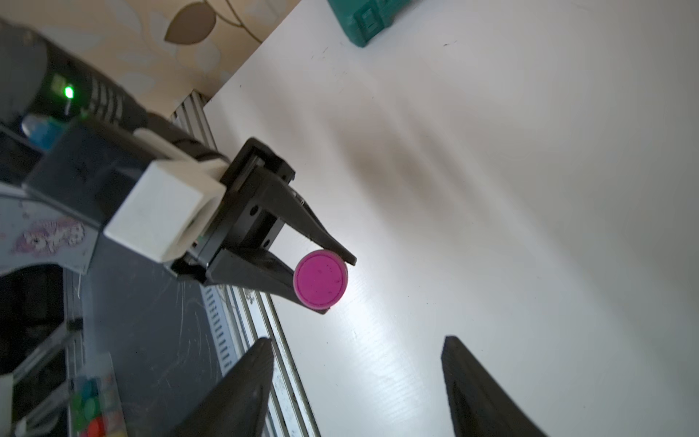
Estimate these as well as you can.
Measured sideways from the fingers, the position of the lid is 2.1cm to the left.
